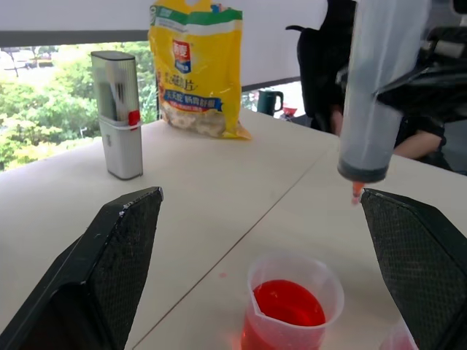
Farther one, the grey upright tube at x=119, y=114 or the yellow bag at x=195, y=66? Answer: the yellow bag
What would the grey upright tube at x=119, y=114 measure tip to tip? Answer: 19.8 centimetres
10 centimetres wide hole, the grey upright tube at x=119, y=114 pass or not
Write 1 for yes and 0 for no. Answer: 1
